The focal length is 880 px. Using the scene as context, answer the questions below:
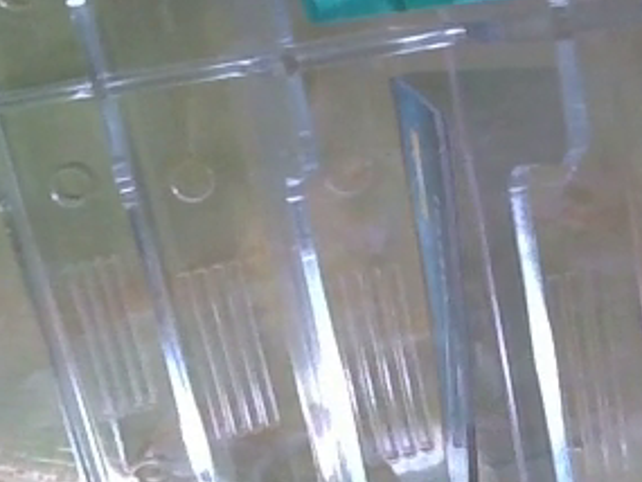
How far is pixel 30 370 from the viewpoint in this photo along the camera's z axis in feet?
0.60

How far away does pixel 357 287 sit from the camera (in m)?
0.18

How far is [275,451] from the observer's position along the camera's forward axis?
0.623 ft

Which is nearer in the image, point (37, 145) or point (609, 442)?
point (37, 145)

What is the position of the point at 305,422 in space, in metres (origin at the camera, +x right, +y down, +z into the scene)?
(-0.003, 0.038, 0.189)

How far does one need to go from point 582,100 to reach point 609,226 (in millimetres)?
28

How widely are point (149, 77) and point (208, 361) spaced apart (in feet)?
0.19

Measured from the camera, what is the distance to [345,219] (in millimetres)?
178

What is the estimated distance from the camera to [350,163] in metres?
0.18

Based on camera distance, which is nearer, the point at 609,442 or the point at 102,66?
the point at 102,66

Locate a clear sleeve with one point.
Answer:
(185,212)

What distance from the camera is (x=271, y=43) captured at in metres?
0.17

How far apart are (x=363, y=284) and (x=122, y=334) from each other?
0.05 metres

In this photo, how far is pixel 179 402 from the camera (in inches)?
7.33

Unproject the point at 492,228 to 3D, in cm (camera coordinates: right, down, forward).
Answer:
(3.6, -0.3, 18.1)

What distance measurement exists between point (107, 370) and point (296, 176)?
0.177 feet

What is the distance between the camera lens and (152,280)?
18.0 centimetres
